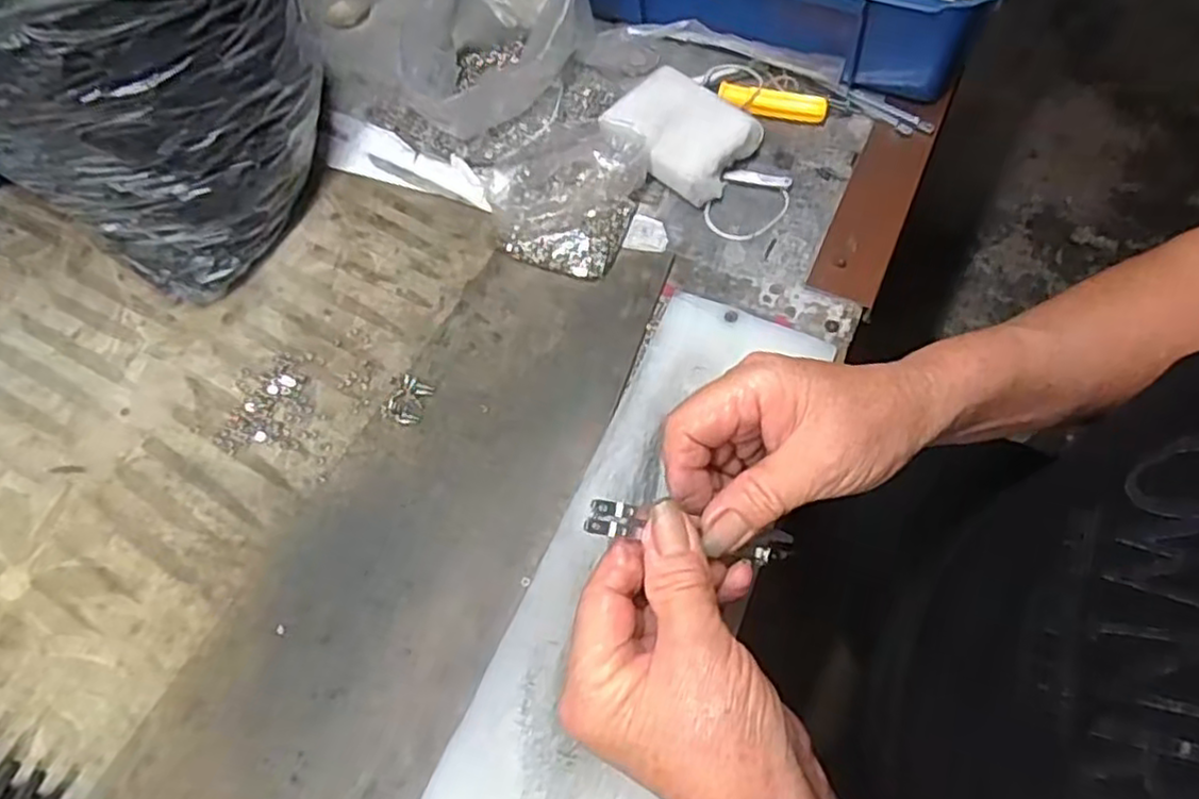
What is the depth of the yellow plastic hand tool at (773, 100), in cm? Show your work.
Opposite edges: (716, 93), (829, 111)
Real span across the view ≈ 7.2 cm
Apparent span = √((829 - 716)² + (111 - 93)²) = 114 px
Focal length ≈ 740 px
Distance = focal length · real span / apparent span = 740 · 7.2 / 114 = 46.7 cm
